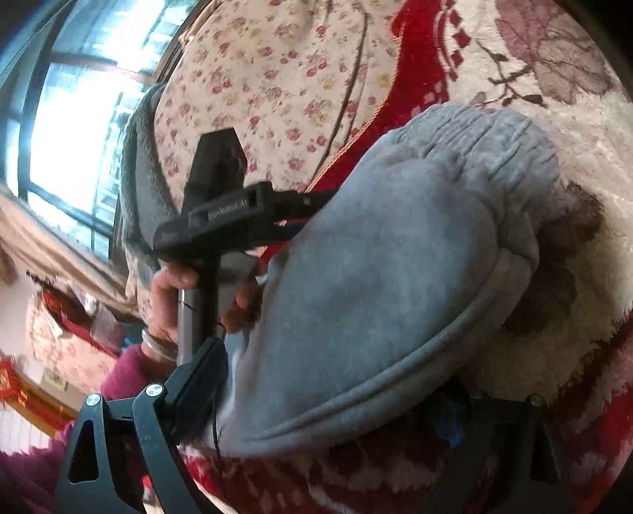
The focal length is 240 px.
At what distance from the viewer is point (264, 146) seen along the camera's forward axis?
441 mm

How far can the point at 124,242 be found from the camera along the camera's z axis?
0.617 meters

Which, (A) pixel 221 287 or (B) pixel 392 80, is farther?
(B) pixel 392 80

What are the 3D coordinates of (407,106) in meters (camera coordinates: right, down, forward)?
(0.144, -0.253, 0.286)

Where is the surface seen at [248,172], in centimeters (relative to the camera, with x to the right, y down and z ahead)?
(-13.7, -21.4, 47.6)

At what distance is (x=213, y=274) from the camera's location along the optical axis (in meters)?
0.190

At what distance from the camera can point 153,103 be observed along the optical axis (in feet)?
1.522

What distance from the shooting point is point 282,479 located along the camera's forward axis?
143 mm

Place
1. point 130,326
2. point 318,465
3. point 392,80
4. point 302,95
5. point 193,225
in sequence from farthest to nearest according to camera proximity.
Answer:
point 130,326
point 302,95
point 392,80
point 193,225
point 318,465

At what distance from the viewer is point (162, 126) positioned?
0.473 metres

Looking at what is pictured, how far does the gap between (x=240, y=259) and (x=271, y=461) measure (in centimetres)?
18.3

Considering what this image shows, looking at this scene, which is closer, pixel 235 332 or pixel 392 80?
pixel 235 332

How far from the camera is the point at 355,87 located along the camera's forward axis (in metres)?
0.328

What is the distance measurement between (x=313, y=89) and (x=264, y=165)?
185 mm

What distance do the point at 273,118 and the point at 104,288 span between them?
1.137m

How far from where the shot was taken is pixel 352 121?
360 millimetres

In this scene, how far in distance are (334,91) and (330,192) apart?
1.080ft
